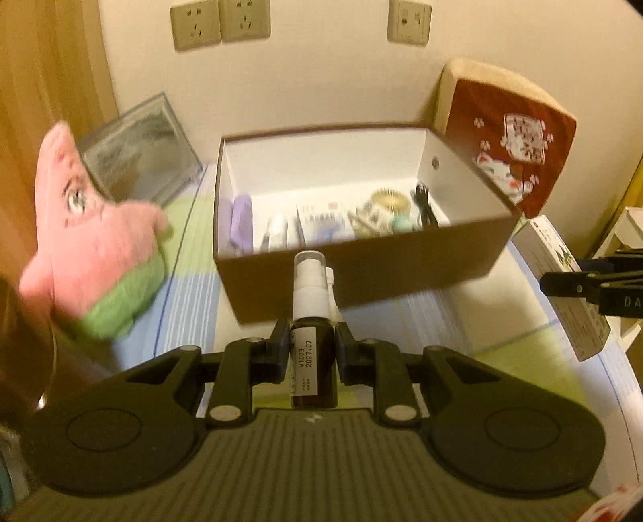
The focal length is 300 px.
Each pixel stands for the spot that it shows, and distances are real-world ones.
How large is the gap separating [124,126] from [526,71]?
0.85m

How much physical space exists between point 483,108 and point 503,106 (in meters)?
0.04

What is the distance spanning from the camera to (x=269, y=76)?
0.47m

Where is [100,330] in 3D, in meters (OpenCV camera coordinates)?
(-0.232, 0.082, 0.258)

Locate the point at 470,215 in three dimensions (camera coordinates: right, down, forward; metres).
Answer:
(0.233, -0.059, 0.399)

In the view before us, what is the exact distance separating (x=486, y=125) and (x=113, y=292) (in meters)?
0.56

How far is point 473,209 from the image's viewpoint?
0.39 meters

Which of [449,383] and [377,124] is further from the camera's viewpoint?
[377,124]

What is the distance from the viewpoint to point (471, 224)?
280 millimetres

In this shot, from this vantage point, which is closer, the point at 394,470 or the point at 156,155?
the point at 394,470

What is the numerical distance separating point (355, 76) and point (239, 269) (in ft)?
1.48

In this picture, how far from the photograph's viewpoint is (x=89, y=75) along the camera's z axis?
31.7cm

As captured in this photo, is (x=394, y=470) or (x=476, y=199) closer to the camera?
(x=394, y=470)

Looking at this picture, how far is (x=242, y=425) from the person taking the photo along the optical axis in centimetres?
5.8

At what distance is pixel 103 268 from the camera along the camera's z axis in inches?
9.60

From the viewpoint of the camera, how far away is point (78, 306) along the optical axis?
0.752ft

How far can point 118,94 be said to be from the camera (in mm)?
421

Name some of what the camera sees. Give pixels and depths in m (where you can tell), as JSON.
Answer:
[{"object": "purple case", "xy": [240, 219], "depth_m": 0.411}, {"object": "brown cardboard box", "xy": [362, 277], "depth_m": 0.303}, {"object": "dark brown spray bottle", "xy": [312, 363], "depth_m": 0.124}, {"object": "pink star plush", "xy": [93, 237], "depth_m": 0.241}, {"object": "dark cylinder", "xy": [20, 353]}]
